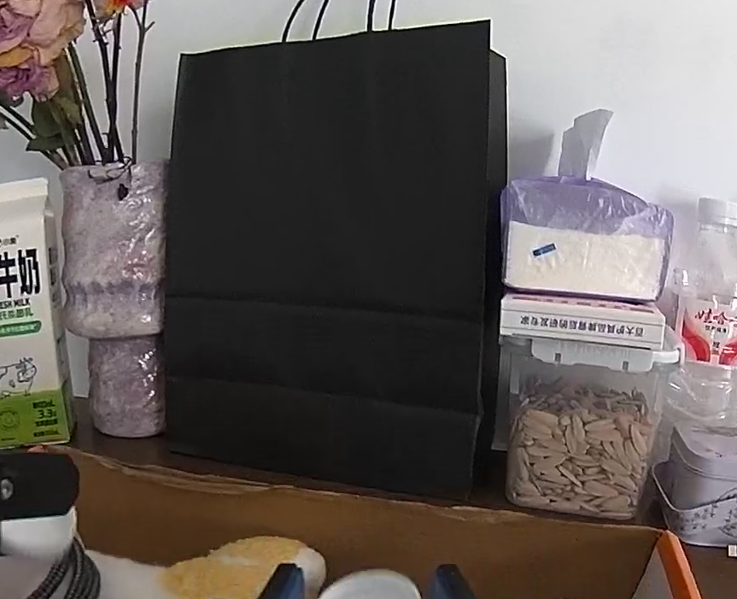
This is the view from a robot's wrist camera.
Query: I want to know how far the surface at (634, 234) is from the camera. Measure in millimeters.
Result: 360 millimeters.
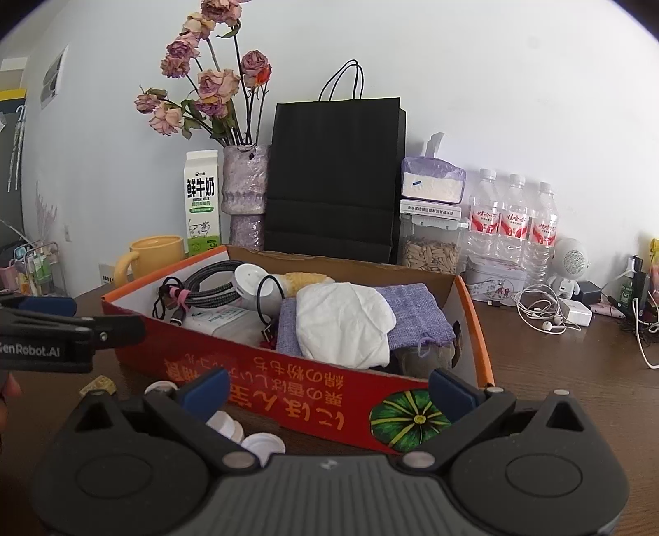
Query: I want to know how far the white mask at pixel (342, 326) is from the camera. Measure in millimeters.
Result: 240 millimeters.
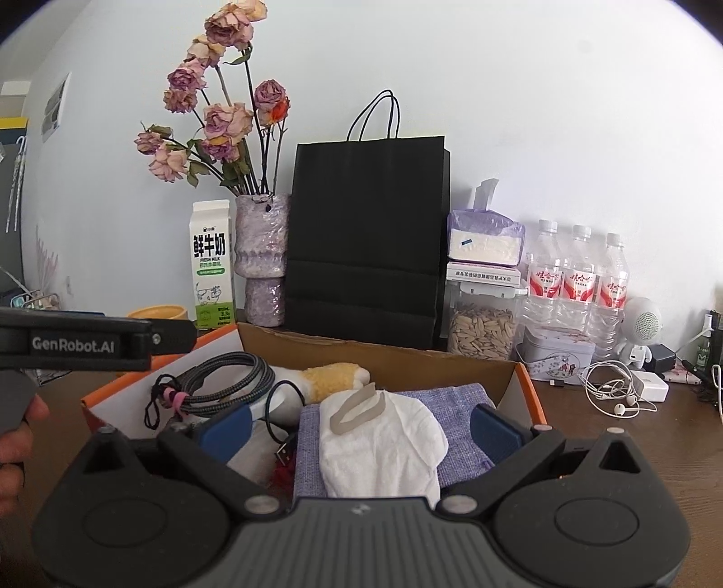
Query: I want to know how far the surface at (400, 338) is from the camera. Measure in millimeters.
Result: 511 millimeters.
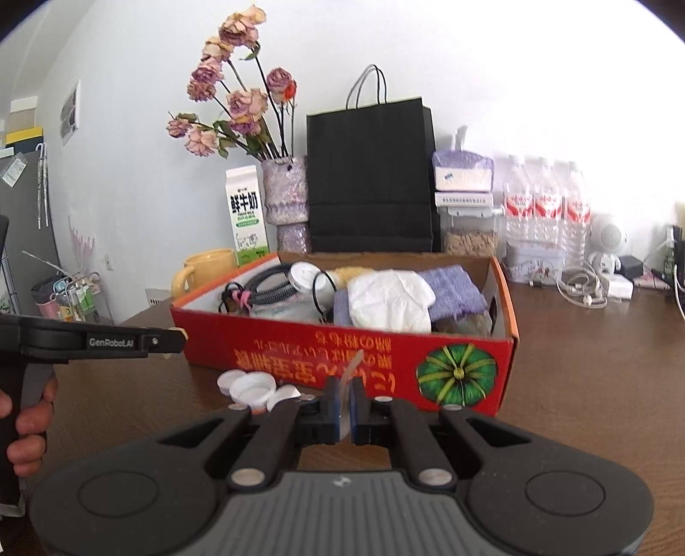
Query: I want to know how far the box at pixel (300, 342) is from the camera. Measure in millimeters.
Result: 254 millimeters.
